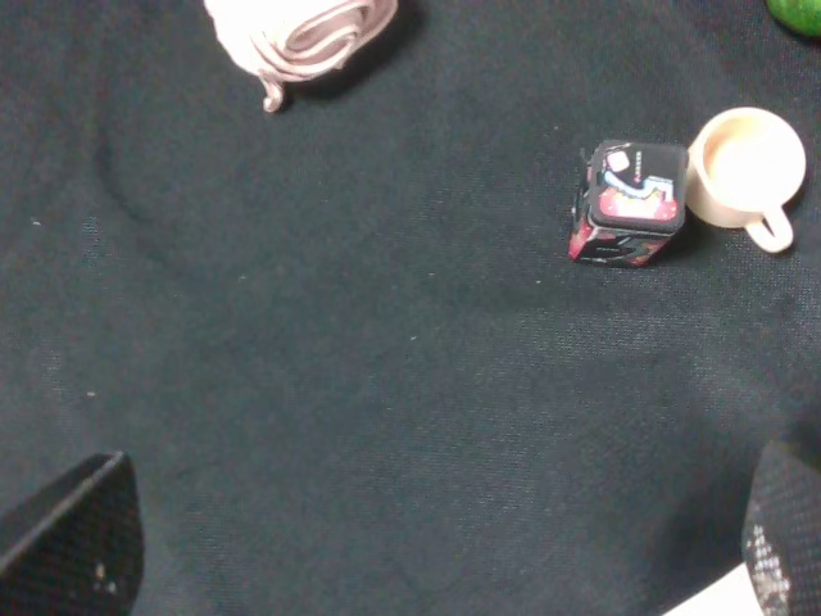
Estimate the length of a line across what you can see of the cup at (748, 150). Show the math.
Physical size ≈ 6.1 cm
Edges: (735, 227), (756, 108)
Apparent size = √((756 - 735)² + (227 - 108)²) = 121 px
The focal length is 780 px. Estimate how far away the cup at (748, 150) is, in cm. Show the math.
Depth = focal length × physical size / apparent size = 780 × 6.1 / 121 = 39.3 cm
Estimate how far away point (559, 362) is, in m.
0.417
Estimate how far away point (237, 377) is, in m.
0.427
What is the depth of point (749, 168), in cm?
42.6
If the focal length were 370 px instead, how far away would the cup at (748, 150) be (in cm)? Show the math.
Depth = focal length × physical size / apparent size = 370 × 6.1 / 121 = 18.7 cm
